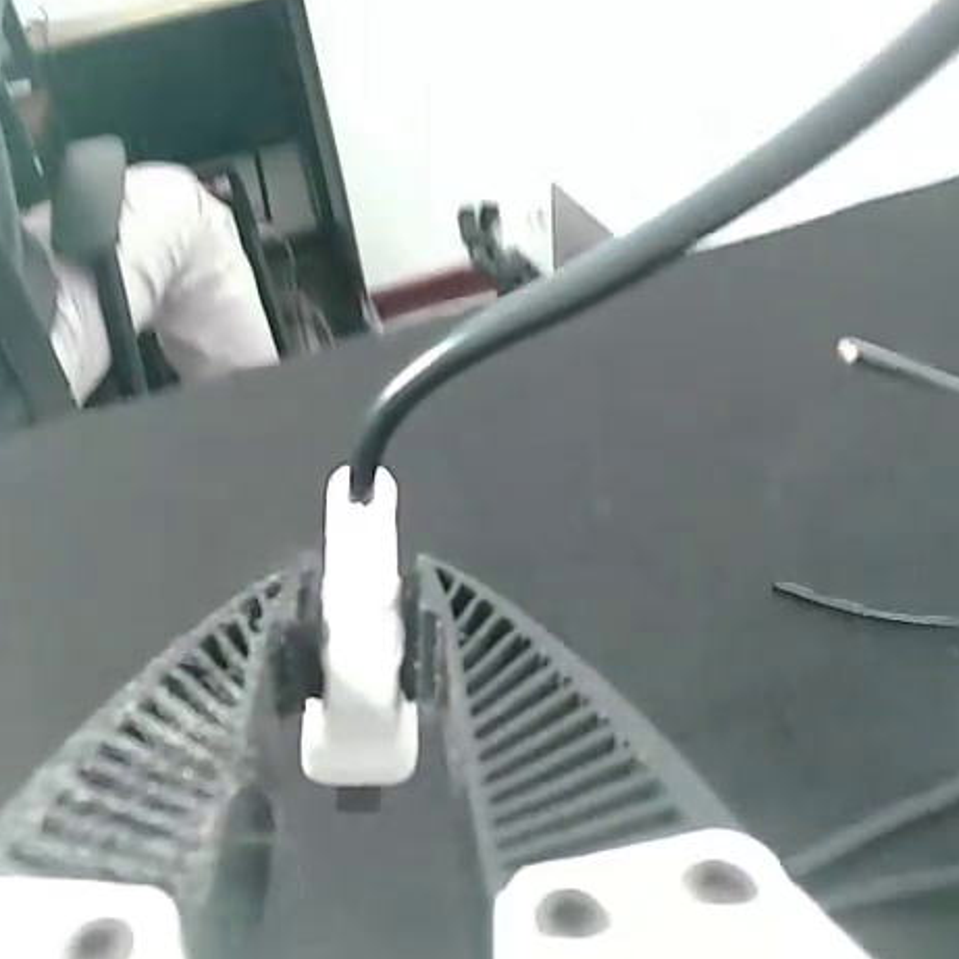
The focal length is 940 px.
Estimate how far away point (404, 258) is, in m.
1.58
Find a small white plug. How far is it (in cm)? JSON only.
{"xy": [363, 677], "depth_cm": 12.8}
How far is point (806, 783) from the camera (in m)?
0.25
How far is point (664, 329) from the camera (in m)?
0.42
